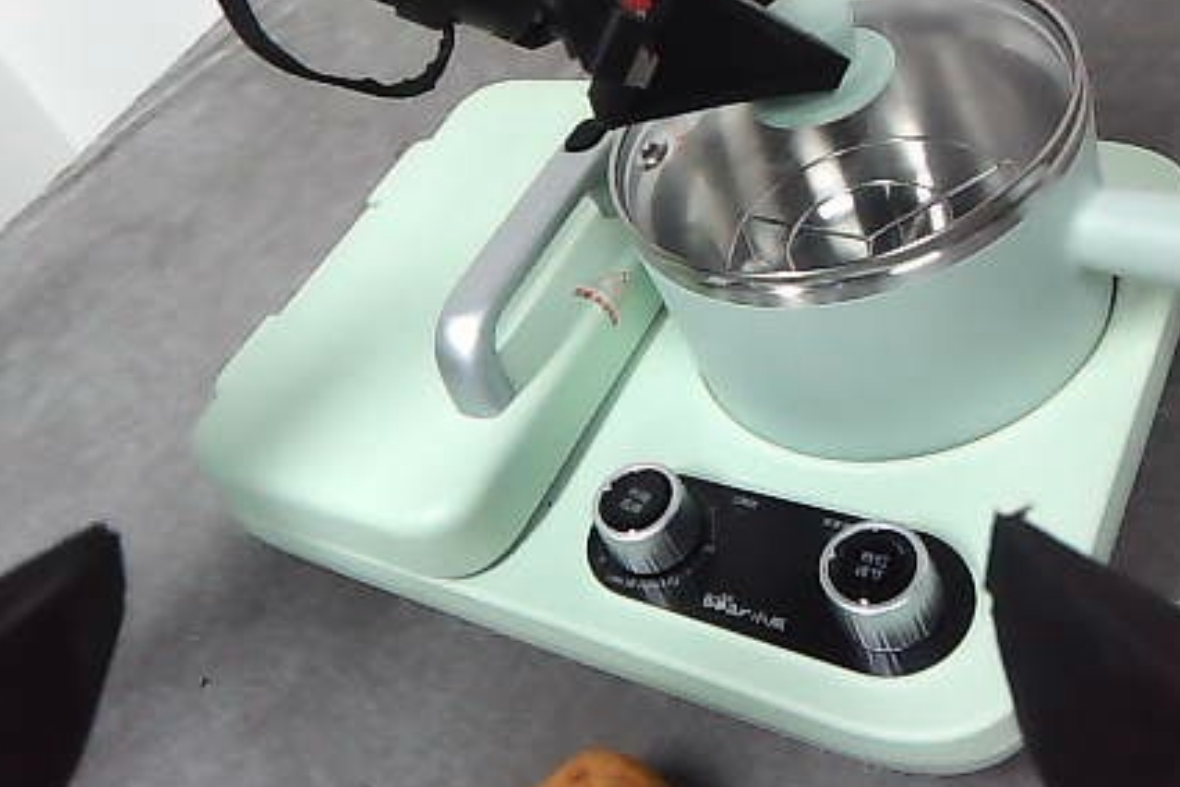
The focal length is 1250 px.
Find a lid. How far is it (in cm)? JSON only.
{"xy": [757, 203], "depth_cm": 46.3}
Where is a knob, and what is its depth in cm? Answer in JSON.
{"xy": [879, 577], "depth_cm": 37.6}
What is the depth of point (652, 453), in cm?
46.7
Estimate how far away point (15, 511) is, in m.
0.695
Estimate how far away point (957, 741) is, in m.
0.352
